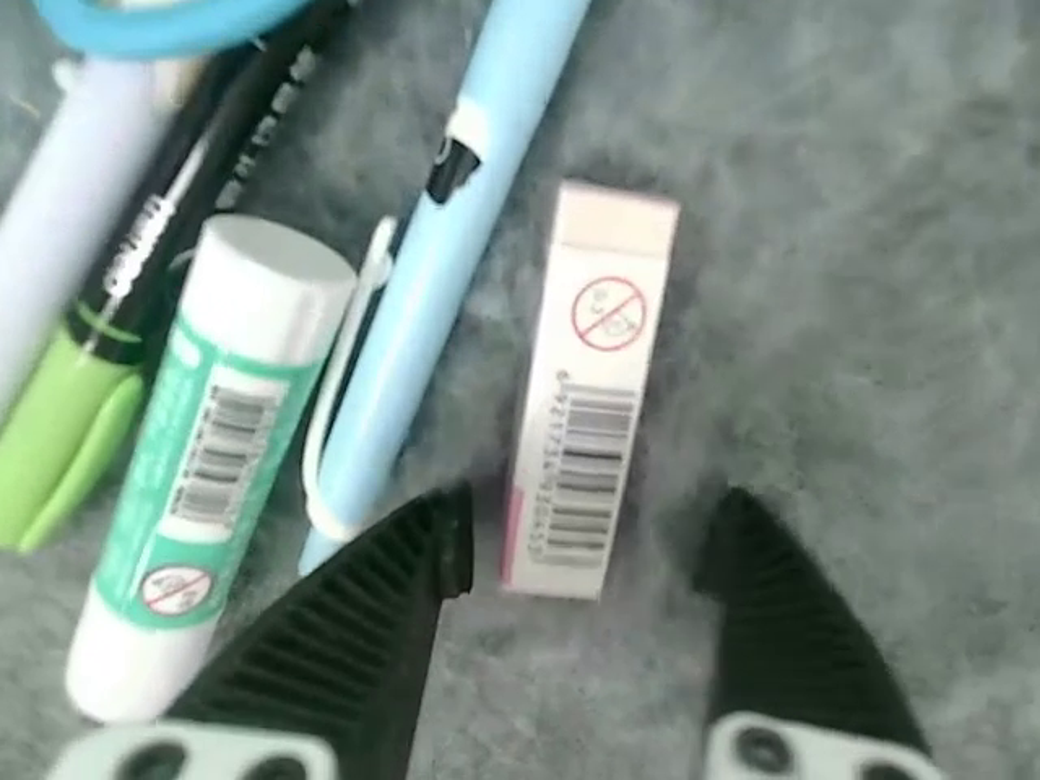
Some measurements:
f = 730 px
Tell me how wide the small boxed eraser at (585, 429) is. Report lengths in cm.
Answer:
Looks like 1.7 centimeters.
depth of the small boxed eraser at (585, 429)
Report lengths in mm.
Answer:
108 millimeters from the camera.
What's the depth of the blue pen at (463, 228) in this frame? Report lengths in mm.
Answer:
Approximately 96 millimeters.
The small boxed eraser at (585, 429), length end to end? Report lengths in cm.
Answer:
I make the small boxed eraser at (585, 429) about 6.4 centimeters.
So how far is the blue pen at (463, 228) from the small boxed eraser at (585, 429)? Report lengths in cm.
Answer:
About 3.4 centimeters, straight-line.
